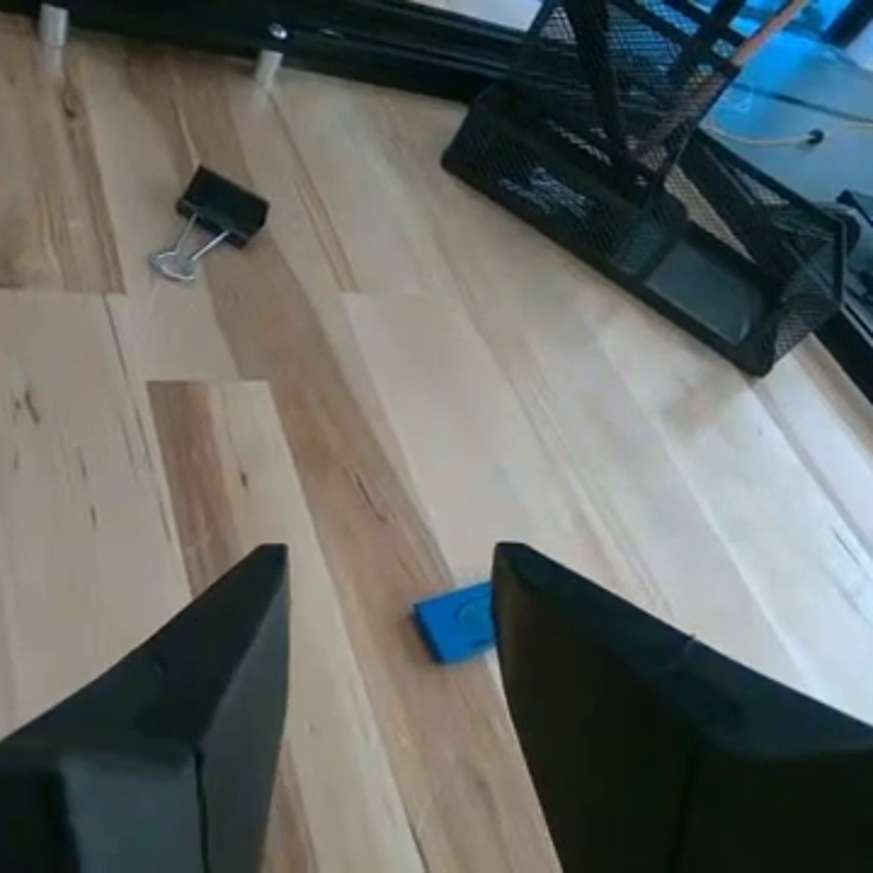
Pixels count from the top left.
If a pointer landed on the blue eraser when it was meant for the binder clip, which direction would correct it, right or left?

left

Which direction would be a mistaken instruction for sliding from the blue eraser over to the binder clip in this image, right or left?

right

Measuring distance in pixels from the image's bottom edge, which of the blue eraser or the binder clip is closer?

the blue eraser

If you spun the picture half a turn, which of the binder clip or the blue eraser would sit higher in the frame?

the blue eraser

